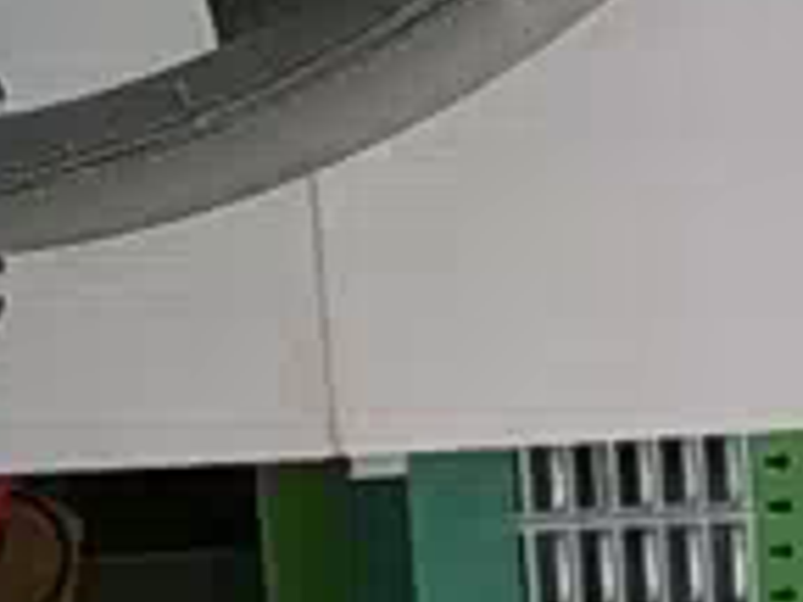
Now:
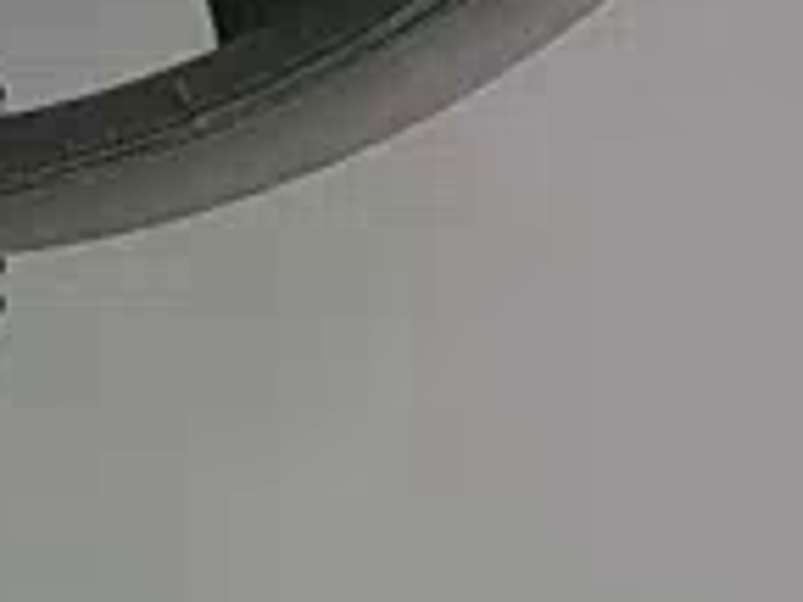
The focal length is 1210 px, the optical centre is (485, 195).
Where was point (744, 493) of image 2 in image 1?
out of view
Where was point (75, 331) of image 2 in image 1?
out of view
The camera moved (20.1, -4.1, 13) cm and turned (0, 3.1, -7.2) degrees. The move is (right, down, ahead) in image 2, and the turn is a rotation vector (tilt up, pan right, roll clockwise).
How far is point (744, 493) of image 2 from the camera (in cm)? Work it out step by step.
In image 1: out of view, so can't triangulate
Estimated depth: about 28.4 cm
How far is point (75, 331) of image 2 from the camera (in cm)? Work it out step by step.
In image 1: out of view, so can't triangulate
Estimated depth: about 28.2 cm
